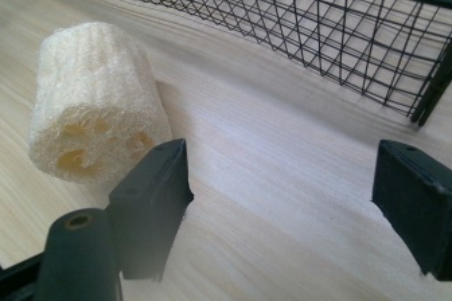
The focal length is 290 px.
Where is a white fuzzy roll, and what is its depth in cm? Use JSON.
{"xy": [100, 121], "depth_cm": 13.6}
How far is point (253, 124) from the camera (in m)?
0.178
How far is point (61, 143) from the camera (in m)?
0.136
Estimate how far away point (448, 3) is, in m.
0.088
